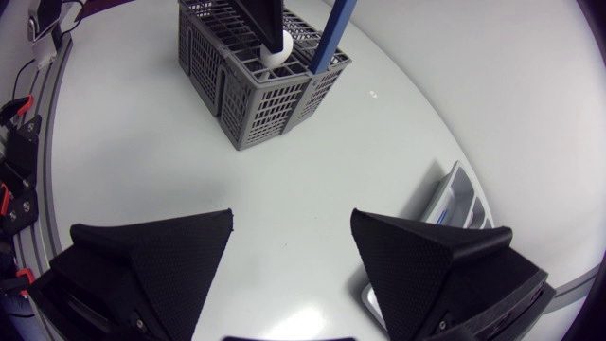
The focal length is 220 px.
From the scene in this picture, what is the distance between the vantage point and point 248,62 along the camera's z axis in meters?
0.179

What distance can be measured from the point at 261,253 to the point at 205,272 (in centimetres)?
15.4

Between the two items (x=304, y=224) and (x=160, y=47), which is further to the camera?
(x=160, y=47)

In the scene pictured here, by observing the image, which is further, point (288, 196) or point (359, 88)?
point (359, 88)

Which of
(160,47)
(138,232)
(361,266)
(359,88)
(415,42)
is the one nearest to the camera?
(138,232)

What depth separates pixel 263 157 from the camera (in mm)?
276

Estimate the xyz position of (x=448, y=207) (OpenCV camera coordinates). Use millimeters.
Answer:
(329, 103, 366)

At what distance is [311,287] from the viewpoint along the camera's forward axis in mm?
216

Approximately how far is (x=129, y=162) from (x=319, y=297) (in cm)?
28.0

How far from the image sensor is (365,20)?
24.72 inches

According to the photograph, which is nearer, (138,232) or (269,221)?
(138,232)

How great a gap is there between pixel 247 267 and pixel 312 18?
664 mm

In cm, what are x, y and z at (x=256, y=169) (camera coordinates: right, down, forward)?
(-4.7, 1.2, 26.5)

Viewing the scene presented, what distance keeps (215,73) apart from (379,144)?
0.294 meters

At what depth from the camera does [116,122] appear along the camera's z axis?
220 mm

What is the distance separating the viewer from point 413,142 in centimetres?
41.7

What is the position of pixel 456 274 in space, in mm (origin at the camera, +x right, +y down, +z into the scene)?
(40, 29, 36)

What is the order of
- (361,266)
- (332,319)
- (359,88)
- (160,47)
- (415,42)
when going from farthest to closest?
1. (415,42)
2. (359,88)
3. (160,47)
4. (361,266)
5. (332,319)

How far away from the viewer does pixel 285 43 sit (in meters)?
0.168

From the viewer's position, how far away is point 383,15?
1.867ft

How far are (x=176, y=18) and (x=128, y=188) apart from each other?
0.409 m

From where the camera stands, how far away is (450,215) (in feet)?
1.153

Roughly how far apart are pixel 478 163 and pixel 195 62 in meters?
0.771
